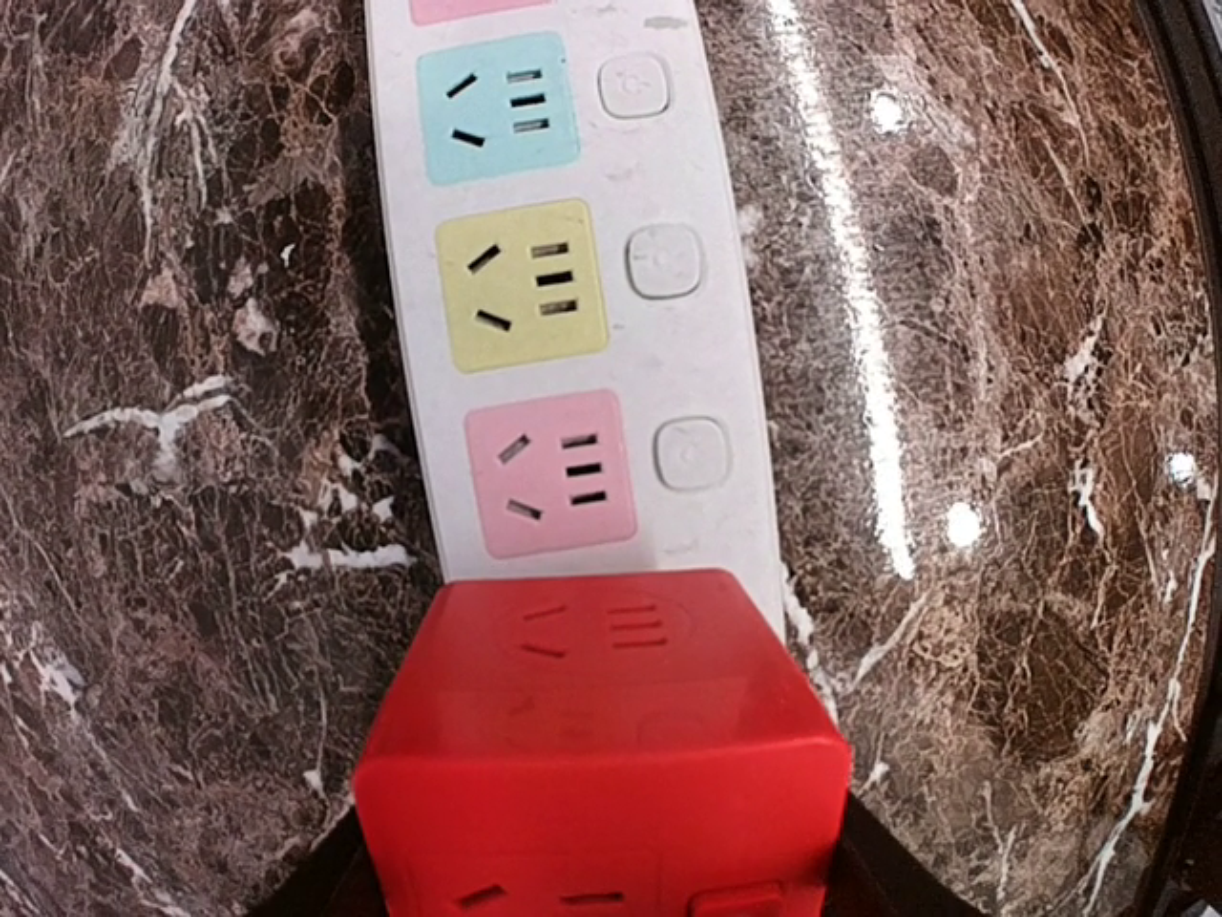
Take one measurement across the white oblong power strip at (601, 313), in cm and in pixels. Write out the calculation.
Physical size ~ 7.6 cm
Edge pixels: (404, 338), (747, 295)
Size in the image = sqrt((747 - 404)**2 + (338 - 295)**2) = 346 px
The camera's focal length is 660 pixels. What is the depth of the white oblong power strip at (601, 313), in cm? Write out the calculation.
Distance from the camera = focal length * physical size / size in the image = 660 * 7.6 / 346 = 14.5 cm
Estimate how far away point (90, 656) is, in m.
0.178
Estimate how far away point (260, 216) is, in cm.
15.9
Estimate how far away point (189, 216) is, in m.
0.158
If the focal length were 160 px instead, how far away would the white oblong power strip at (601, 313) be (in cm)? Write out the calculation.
Distance from the camera = focal length * physical size / size in the image = 160 * 7.6 / 346 = 3.5 cm
